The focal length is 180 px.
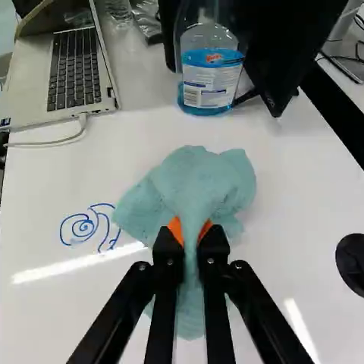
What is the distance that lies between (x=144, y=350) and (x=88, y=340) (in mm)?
173

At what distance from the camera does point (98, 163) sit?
1.037 feet

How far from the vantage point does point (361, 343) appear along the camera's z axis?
0.637ft

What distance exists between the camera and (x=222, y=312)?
92 millimetres

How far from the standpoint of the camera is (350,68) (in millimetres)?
401

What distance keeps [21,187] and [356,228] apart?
52.5cm

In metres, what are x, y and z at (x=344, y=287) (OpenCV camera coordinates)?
(0.219, 0.142, 0.223)

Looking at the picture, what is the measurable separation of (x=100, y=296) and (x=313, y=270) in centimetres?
28.6

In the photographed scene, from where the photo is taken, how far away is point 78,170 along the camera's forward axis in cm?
31.0

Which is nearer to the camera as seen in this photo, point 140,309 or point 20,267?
point 140,309

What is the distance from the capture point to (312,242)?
9.87 inches

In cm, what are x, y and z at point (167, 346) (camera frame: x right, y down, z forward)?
(-0.7, 7.4, 7.8)

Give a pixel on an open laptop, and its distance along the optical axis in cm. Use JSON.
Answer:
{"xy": [36, 94], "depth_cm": 37.0}

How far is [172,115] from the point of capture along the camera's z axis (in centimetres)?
36.3

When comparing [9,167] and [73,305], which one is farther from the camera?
[9,167]

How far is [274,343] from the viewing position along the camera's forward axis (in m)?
0.077

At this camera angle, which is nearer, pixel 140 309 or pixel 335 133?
pixel 140 309

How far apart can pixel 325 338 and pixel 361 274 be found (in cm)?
9.9
